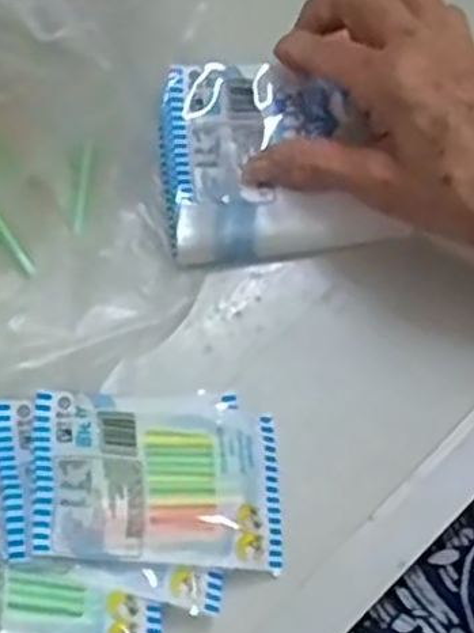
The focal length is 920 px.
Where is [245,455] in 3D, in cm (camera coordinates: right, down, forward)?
(0.3, 5.7, 37.9)

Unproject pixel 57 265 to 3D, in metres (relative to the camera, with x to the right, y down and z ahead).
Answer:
(-0.079, -0.022, 0.400)

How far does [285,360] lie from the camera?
415 millimetres

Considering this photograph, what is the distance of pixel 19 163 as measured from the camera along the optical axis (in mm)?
396

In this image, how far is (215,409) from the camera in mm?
388

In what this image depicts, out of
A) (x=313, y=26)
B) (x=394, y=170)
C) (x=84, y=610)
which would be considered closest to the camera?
(x=84, y=610)

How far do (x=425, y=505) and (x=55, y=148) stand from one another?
215 millimetres

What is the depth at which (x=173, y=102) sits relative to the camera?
0.41 m

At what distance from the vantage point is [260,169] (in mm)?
403

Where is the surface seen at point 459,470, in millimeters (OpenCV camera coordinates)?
(91, 64, 390)

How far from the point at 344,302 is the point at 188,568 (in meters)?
0.14

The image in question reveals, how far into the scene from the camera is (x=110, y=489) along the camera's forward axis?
1.124ft

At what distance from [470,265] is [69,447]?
0.19 meters

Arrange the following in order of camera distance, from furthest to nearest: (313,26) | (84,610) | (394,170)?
(313,26), (394,170), (84,610)

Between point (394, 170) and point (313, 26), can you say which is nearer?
point (394, 170)

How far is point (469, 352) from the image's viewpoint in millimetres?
426

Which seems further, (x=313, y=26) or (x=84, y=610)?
(x=313, y=26)

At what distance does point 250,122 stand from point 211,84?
2.4 centimetres

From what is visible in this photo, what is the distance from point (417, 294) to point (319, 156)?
0.08m

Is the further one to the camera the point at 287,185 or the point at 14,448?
the point at 287,185

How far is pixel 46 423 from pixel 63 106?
0.13 meters

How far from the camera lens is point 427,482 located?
383 millimetres

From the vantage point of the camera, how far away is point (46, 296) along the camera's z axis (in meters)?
0.40
